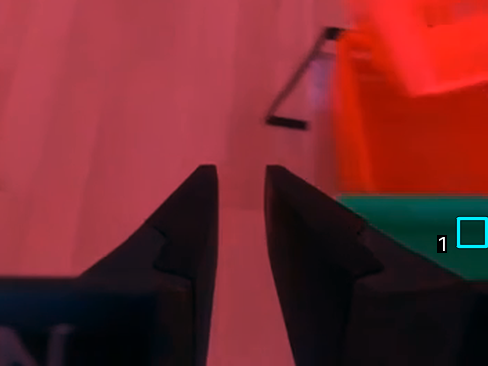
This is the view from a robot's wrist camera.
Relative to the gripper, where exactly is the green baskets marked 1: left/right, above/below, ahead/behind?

right: 16.5 cm / down: 11.1 cm / forward: 14.3 cm

